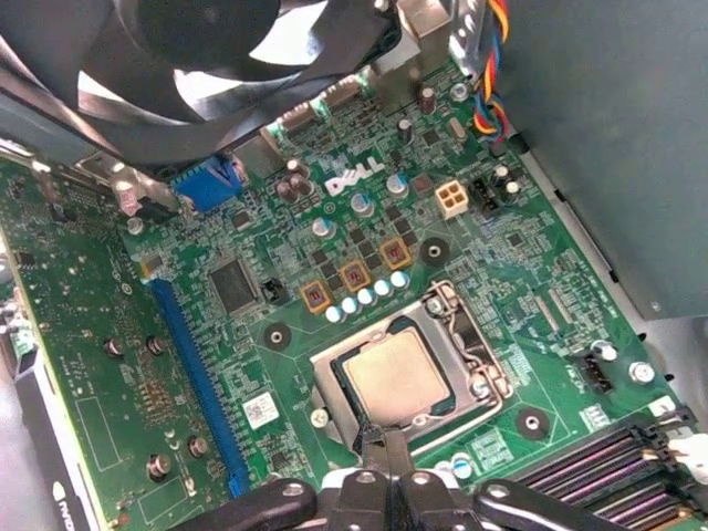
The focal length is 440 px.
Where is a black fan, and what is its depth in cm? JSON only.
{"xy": [131, 44], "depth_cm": 10.8}
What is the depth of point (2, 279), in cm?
21.6
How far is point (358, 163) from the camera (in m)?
0.197
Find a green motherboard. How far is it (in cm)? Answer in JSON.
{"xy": [241, 264], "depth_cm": 19.8}
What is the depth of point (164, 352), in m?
0.175
